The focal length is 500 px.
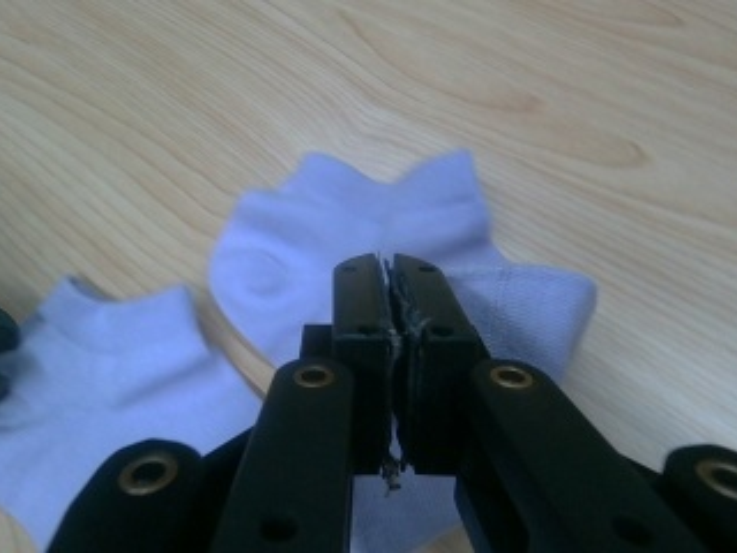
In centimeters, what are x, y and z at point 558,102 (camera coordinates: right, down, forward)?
(7.1, -6.6, 19.3)

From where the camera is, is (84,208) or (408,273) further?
(84,208)

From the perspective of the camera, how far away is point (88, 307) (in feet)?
0.549

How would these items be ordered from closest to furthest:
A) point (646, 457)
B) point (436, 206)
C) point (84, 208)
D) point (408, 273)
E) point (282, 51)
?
point (408, 273)
point (646, 457)
point (436, 206)
point (84, 208)
point (282, 51)

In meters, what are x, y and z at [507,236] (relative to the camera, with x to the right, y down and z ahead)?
(0.047, -0.014, 0.174)

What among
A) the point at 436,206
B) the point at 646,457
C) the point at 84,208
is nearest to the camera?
the point at 646,457

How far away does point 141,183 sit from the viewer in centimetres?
19.9

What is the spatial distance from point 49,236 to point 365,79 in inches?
5.68

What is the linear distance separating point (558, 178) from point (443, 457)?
0.430ft

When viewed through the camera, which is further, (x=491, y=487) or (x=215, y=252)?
(x=215, y=252)

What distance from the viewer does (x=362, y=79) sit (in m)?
0.207

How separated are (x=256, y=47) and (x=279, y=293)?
122mm

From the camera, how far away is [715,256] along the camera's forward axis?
0.165 meters

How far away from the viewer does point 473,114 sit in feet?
0.640

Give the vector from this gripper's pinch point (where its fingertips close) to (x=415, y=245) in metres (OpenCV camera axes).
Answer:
(0.014, -0.019, 0.052)

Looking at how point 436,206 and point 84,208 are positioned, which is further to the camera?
point 84,208

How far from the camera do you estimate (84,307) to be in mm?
168

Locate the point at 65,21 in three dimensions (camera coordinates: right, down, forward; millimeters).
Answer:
(-154, -130, 243)

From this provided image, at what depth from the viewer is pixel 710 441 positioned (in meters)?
0.145

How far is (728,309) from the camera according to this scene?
158 millimetres

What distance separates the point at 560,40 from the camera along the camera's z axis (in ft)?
0.671

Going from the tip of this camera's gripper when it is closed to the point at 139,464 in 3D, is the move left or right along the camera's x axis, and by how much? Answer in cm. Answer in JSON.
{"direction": "left", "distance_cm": 2.8}

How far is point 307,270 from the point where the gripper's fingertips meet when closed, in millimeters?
65

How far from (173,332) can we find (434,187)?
0.100m

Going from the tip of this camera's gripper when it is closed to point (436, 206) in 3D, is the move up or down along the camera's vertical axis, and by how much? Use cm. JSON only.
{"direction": "up", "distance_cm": 3.2}

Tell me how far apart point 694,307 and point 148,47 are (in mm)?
245

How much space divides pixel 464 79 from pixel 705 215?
9.8 cm
